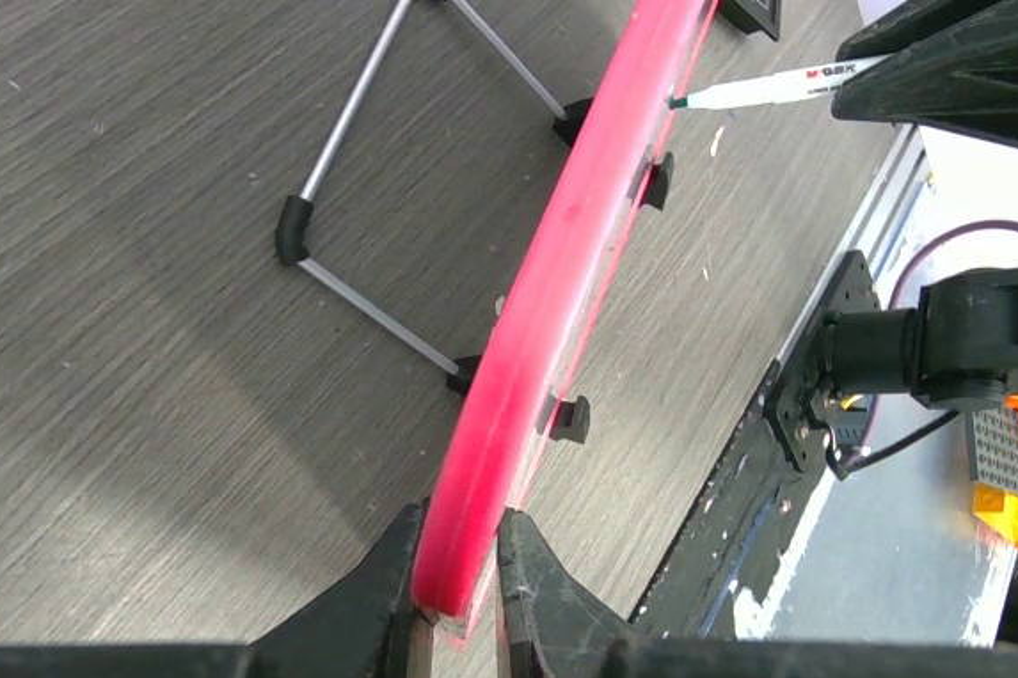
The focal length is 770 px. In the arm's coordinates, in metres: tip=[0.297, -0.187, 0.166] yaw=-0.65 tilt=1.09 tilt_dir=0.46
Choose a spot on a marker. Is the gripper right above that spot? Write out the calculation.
Marker: pixel (800, 84)
Where the gripper would land: (178, 499)
Error right in the picture ≈ 0.153 m
Error up in the picture ≈ 0.139 m
Picture right, in the arm's axes = (cos(yaw), sin(yaw)) = (cos(-0.65), sin(-0.65)) = (0.796, -0.605)
Picture up, in the arm's axes = (-sin(yaw), cos(yaw)) = (0.605, 0.796)
Move = error right × picture right + error up × picture up = 0.153 × (0.796, -0.605) + 0.139 × (0.605, 0.796) = (0.206, 0.018) m
Goal = tip + move = (0.297, -0.187) + (0.206, 0.018) = (0.503, -0.169) m
Distance to move = √(0.206² + 0.018²) = 0.207 m
Lined up (within 0.02 m)? 0.207 ≥ 0.02, so no
